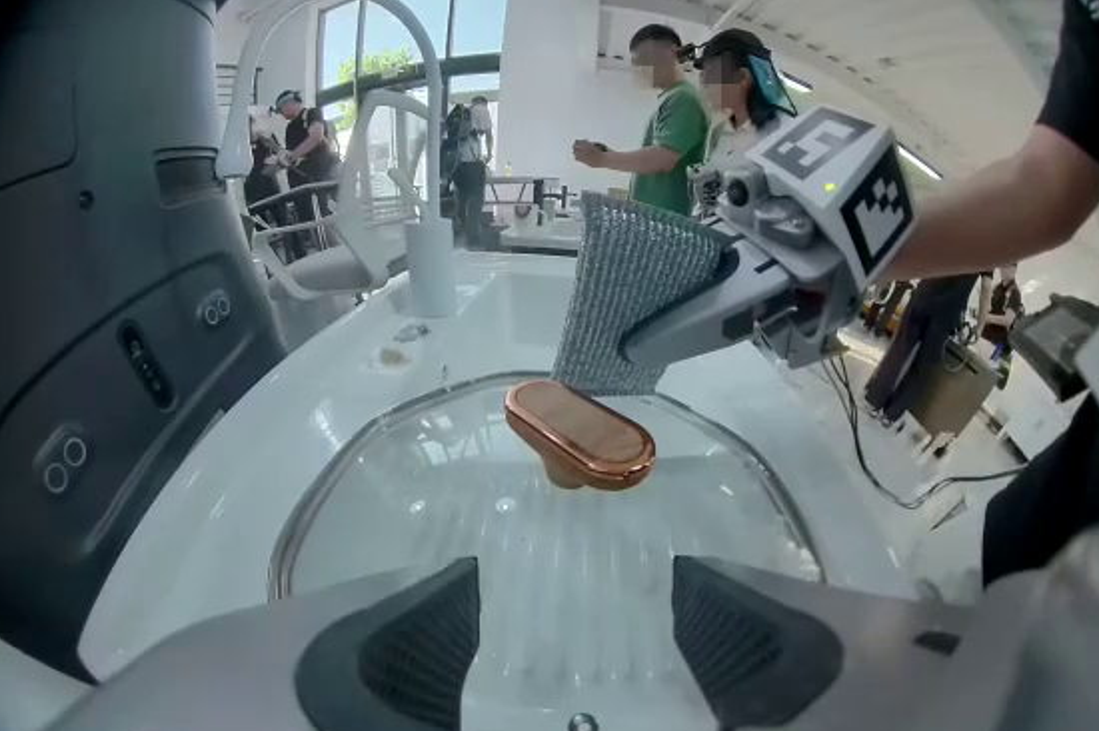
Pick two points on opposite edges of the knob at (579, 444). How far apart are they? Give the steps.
Physical size ~ 6.6 cm
Endpoints: (504, 403), (643, 479)
Size in pixels = sqrt((643 - 504)**2 + (479 - 403)**2) = 158 px
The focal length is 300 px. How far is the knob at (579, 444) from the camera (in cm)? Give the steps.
Distance = focal length * physical size / size in pixels = 300 * 6.6 / 158 = 12.5 cm
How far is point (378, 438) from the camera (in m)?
0.20
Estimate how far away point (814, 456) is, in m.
0.22
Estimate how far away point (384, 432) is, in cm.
20.2
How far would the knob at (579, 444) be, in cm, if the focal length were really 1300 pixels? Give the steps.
Distance = focal length * physical size / size in pixels = 1300 * 6.6 / 158 = 54.3 cm
